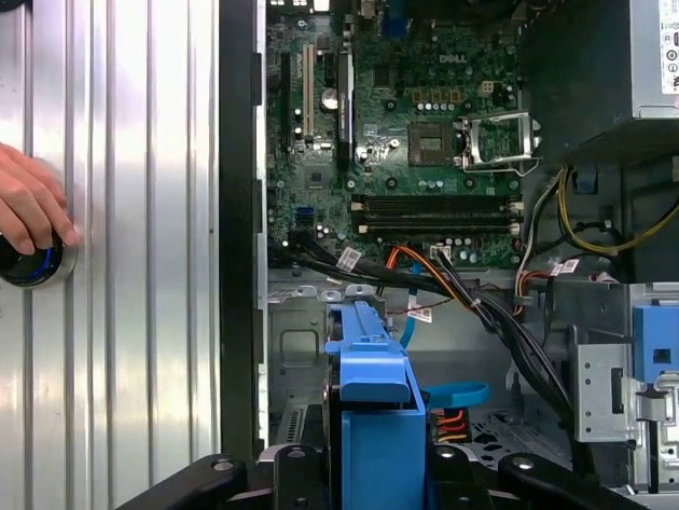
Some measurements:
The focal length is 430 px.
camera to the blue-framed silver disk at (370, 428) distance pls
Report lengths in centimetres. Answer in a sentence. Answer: The blue-framed silver disk at (370, 428) has a depth from the camera of 11.0 cm.
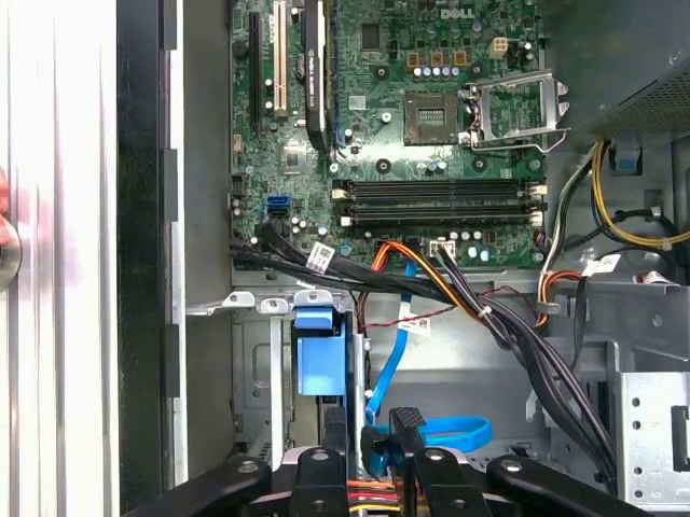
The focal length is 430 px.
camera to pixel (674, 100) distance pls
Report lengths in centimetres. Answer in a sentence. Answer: Pixel (674, 100) has a depth from the camera of 24.8 cm.
